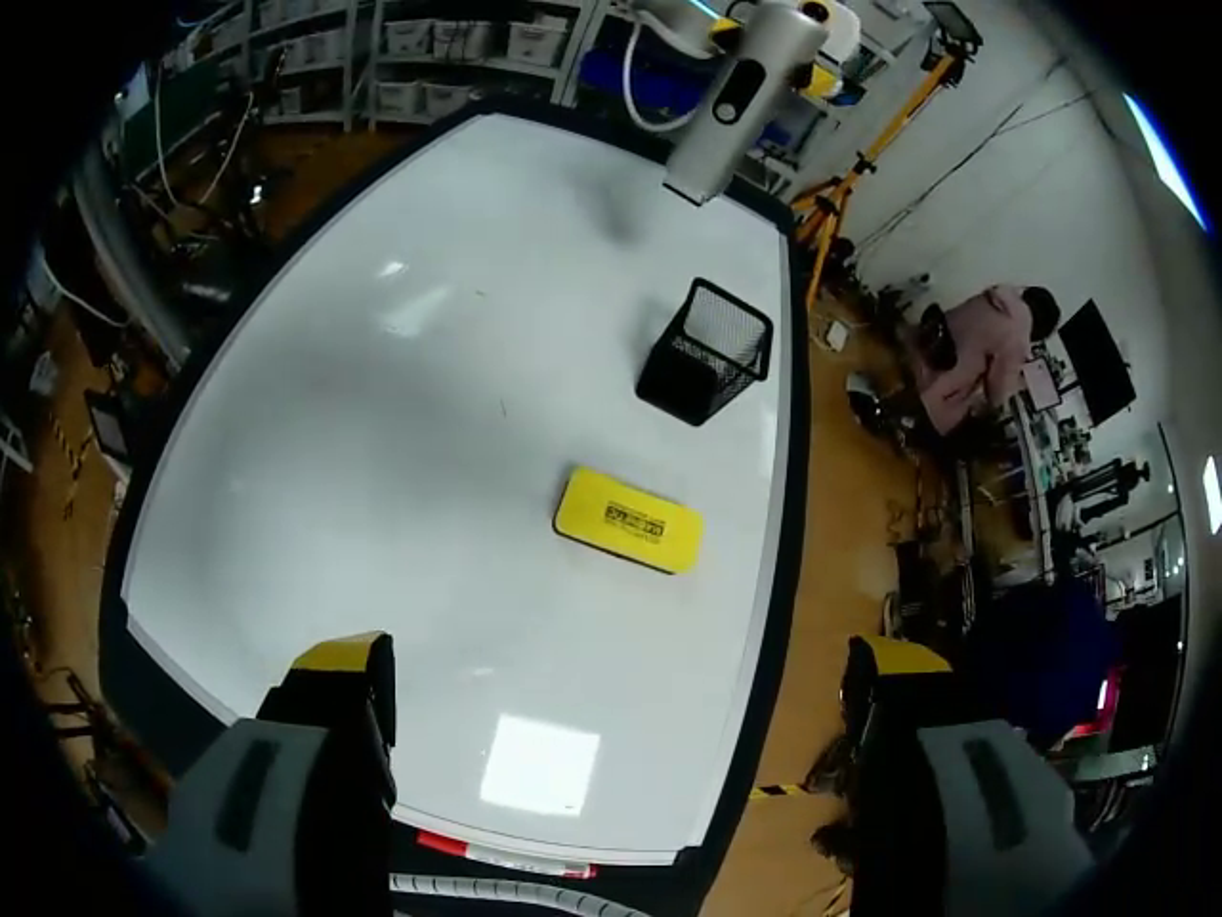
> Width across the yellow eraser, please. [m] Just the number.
0.050
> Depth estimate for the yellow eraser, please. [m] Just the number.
0.293
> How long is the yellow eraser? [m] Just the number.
0.110
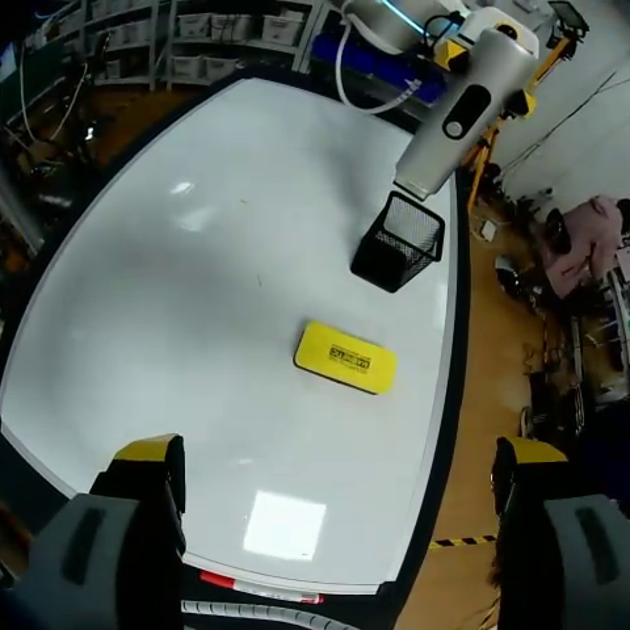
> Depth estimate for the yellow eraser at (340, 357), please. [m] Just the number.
0.294
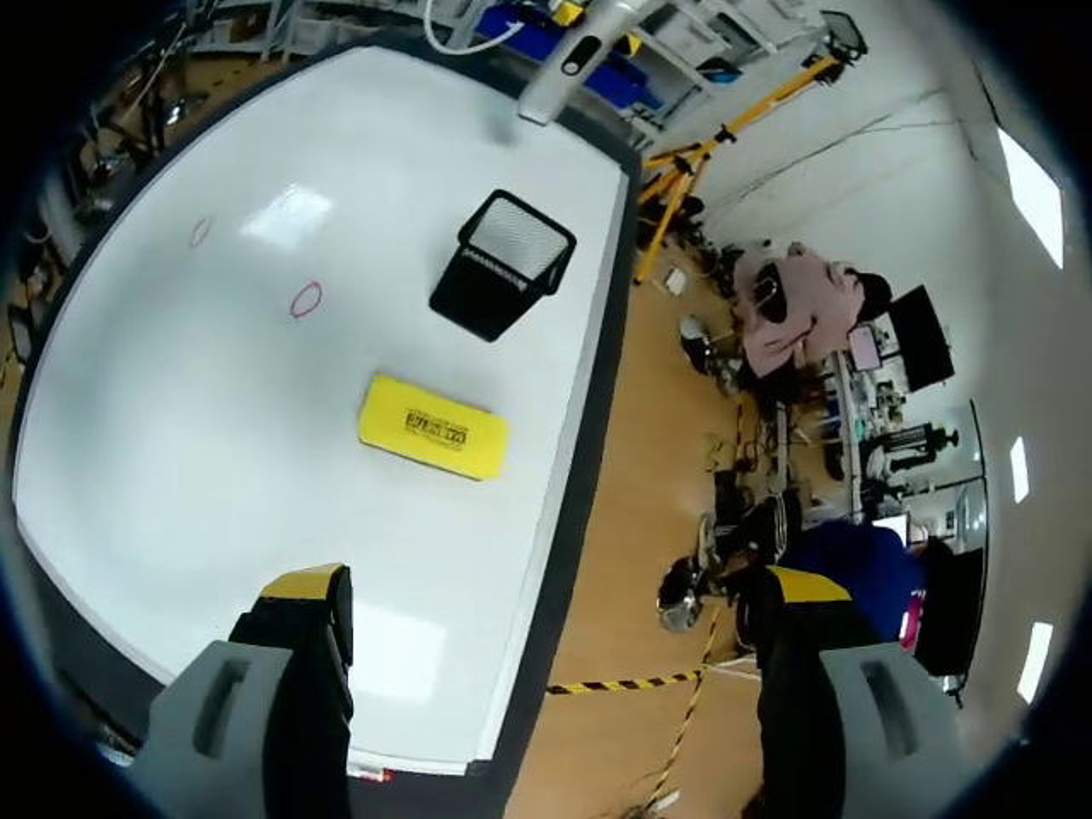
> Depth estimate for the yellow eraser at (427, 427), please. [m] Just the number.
0.245
